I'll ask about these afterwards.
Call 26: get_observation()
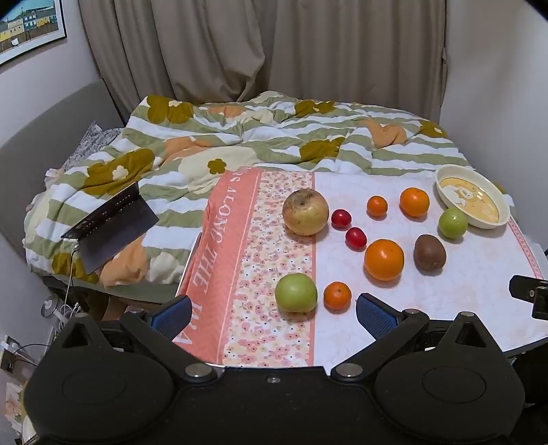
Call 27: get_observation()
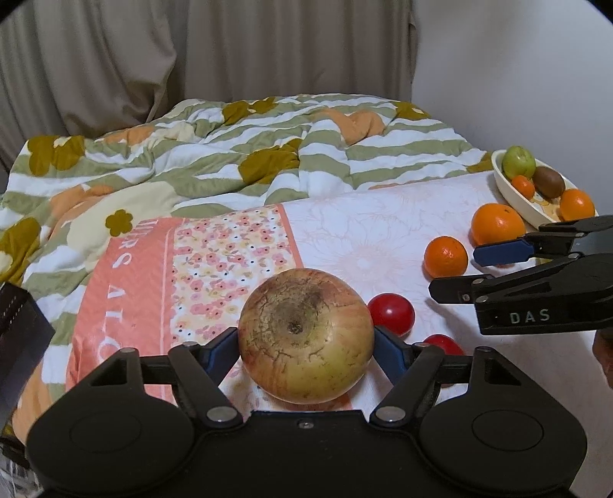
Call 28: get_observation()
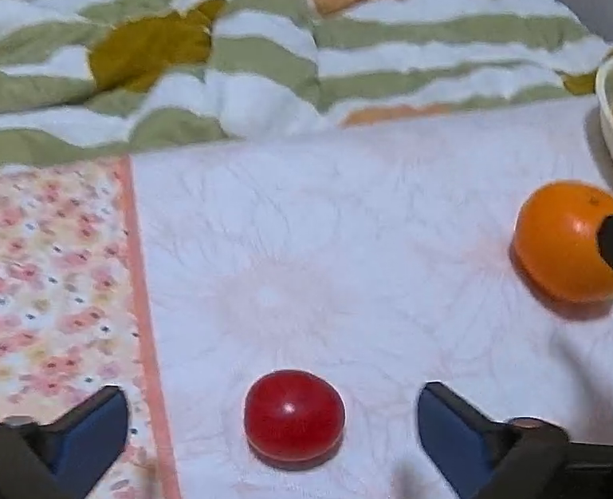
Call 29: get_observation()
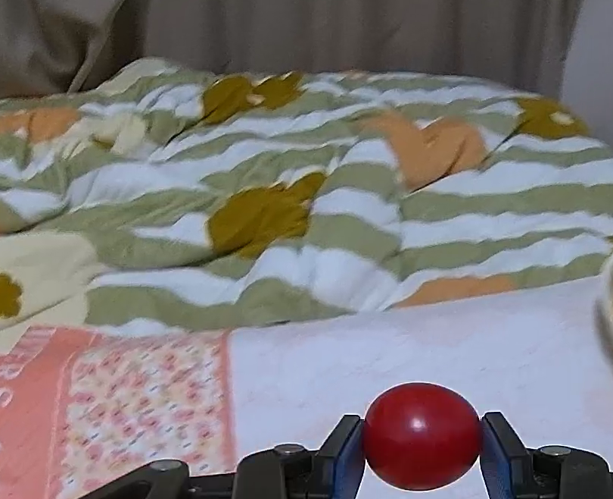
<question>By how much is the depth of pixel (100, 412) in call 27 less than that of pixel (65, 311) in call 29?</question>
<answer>61.9 cm</answer>
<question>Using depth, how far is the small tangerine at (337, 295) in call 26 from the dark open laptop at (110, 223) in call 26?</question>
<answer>~79.7 cm</answer>
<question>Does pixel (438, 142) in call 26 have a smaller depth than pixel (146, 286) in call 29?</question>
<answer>No</answer>
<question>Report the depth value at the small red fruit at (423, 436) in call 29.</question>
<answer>~13.3 cm</answer>
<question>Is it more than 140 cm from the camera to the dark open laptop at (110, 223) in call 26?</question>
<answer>No</answer>
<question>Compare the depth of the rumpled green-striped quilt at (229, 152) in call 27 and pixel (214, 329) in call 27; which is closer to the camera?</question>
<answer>Pixel (214, 329) in call 27</answer>
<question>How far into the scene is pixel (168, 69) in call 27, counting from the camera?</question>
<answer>~80.8 cm</answer>
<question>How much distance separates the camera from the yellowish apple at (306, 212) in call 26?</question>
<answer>~36.2 cm</answer>
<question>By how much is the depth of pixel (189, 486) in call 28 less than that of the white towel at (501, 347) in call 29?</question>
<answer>18.1 cm</answer>
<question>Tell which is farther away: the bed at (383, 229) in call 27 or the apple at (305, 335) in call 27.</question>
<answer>The bed</answer>
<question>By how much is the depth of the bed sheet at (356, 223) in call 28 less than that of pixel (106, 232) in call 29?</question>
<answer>48.6 cm</answer>
